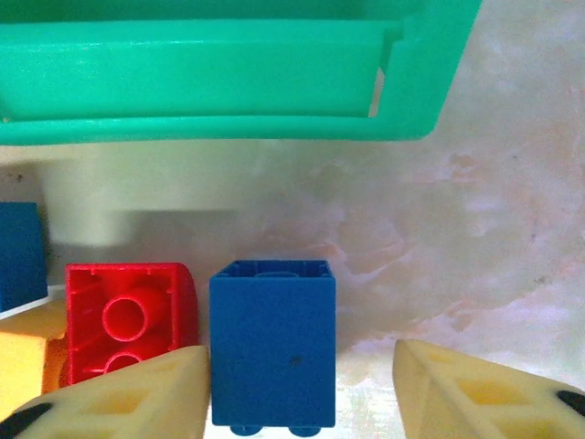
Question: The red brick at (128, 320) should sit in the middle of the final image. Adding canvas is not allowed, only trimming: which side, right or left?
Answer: right

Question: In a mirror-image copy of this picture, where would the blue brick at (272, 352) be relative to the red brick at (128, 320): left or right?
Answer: left

